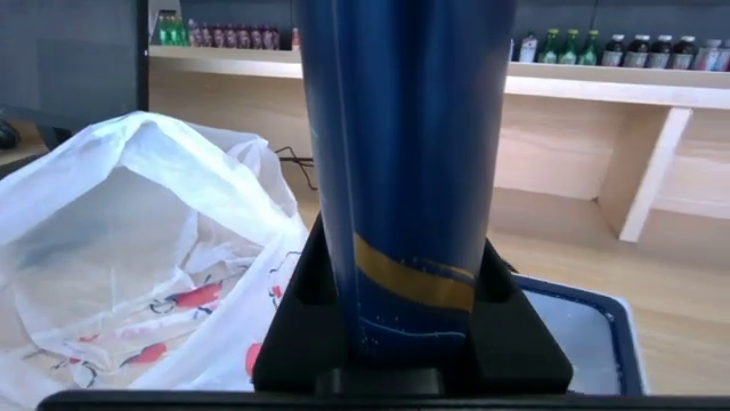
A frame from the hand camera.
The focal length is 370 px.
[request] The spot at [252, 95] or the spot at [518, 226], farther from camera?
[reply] spot at [252, 95]
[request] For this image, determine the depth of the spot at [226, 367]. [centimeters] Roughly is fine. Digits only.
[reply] 25
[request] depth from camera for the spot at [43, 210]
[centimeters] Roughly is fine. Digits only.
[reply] 34
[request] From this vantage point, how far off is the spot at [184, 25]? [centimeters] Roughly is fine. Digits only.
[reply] 243
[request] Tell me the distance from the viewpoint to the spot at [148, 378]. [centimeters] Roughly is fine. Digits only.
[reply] 25
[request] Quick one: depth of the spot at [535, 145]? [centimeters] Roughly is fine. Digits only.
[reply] 54
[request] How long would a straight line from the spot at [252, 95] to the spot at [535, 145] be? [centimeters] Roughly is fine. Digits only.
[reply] 46
